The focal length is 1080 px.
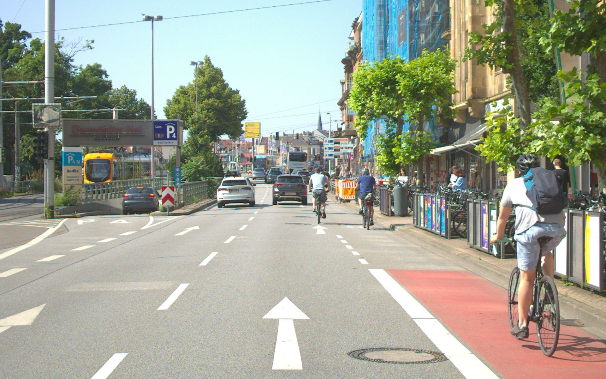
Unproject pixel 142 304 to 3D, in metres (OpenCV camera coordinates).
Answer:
(-1.96, 1.46, 13.41)

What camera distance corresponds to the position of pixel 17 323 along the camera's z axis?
39.2 ft

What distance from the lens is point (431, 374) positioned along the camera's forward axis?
853 cm

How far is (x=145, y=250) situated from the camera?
23460 millimetres

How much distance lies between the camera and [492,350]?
1003cm

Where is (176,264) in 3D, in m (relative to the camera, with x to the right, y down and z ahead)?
(-2.22, 1.39, 19.26)

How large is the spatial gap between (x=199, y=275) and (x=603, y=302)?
684cm

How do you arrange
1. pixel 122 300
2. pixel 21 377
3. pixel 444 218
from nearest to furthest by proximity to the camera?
1. pixel 21 377
2. pixel 122 300
3. pixel 444 218

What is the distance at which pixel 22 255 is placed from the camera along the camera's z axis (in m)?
23.2

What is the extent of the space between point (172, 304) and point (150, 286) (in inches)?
97.7

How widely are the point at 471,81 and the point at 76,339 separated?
36193mm

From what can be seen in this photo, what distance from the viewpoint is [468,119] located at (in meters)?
47.6

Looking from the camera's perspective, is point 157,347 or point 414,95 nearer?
point 157,347

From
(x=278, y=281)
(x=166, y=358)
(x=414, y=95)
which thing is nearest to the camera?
(x=166, y=358)

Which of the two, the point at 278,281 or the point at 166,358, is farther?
the point at 278,281

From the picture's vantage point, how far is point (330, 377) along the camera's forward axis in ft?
27.8

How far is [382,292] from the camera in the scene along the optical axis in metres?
14.8

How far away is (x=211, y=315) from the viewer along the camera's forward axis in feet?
40.2

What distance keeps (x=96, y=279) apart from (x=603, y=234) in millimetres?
7952

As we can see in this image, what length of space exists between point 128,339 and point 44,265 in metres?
9.78

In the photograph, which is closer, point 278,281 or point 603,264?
point 603,264

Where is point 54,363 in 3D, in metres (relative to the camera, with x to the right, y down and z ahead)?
(-2.11, 1.51, 9.27)

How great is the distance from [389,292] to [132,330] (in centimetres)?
467
